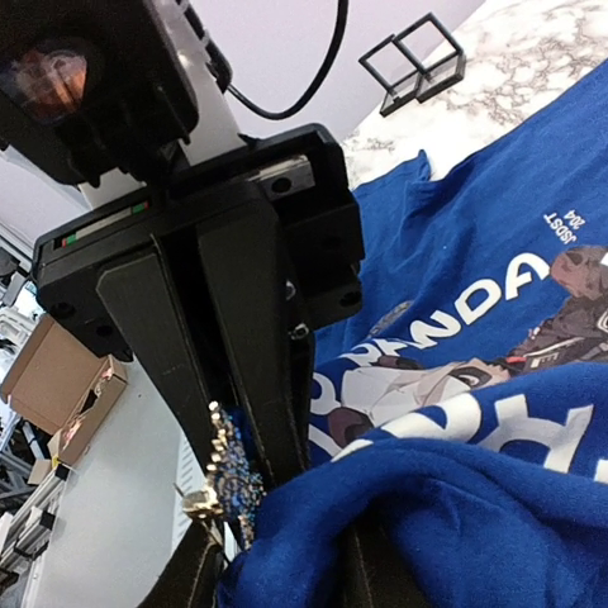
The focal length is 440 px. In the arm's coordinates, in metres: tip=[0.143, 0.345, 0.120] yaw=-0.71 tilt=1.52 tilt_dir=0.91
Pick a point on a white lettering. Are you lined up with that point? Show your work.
White lettering: pixel (485, 285)
Where the gripper would land if it went straight down: (467, 595)
Error right in the picture ≈ 0.076 m
Error up in the picture ≈ 0.147 m
Picture right, in the arm's axes = (cos(yaw), sin(yaw)) = (cos(-0.71), sin(-0.71)) = (0.758, -0.652)
Picture up, in the arm's axes = (-sin(yaw), cos(yaw)) = (0.652, 0.758)
Move = error right × picture right + error up × picture up = 0.076 × (0.758, -0.652) + 0.147 × (0.652, 0.758) = (0.153, 0.062) m
New position = tip + move = (0.143, 0.345) + (0.153, 0.062) = (0.296, 0.407) m
Distance to move = √(0.153² + 0.062²) = 0.165 m
Lined up (within 0.02 m)? 0.165 ≥ 0.02, so no
